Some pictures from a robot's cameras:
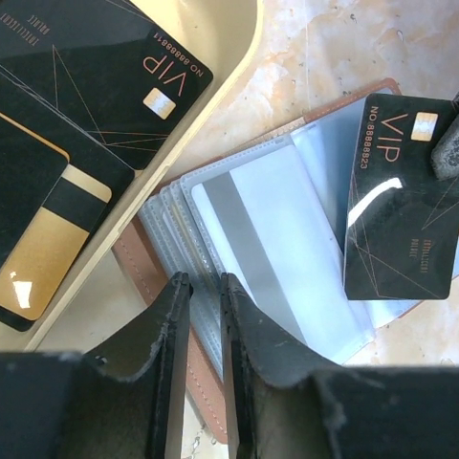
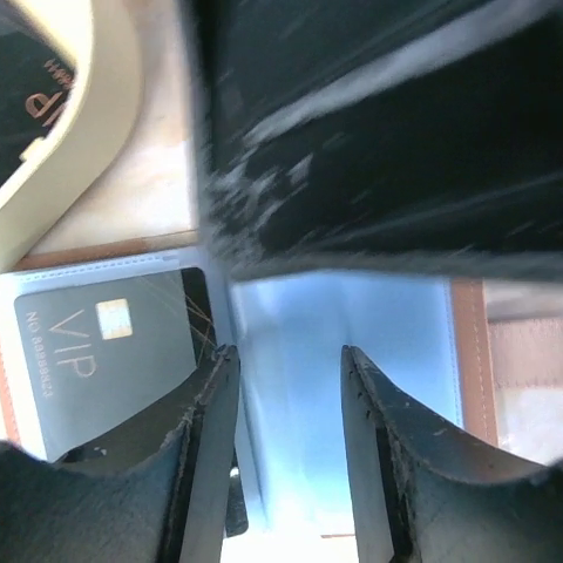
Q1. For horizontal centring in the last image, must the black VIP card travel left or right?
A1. Right.

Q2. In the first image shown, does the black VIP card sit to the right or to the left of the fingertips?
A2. Right.

